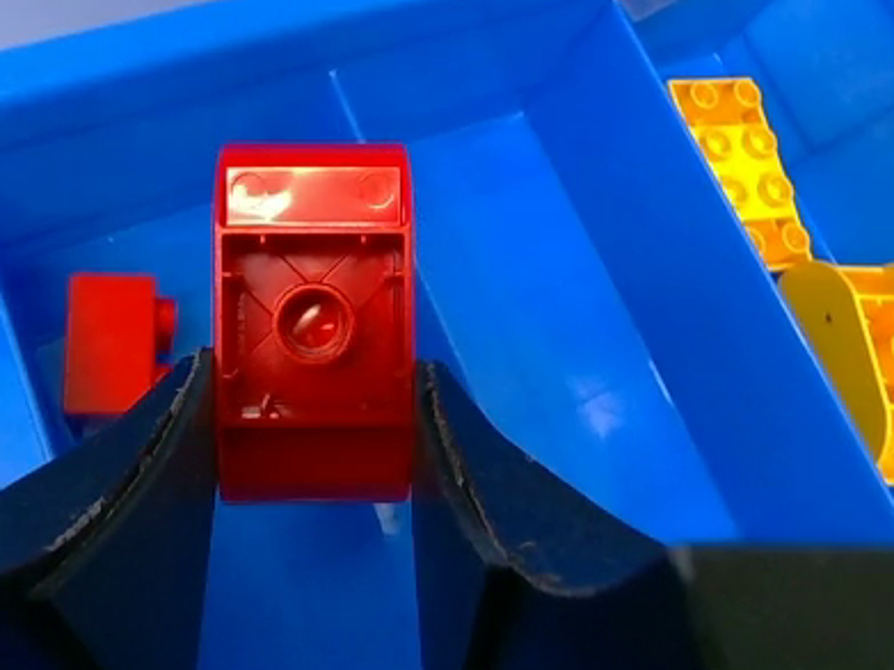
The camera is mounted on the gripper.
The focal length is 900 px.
1. How far away is the red square plastic block at pixel <314, 218> from the hand's fingertips?
29 mm
2. distance left right from fingers to the divider at pixel <780, 447>?
right: 114 mm
3. how far forward must the claw go to be level with the divider at pixel <780, 447>
29 mm
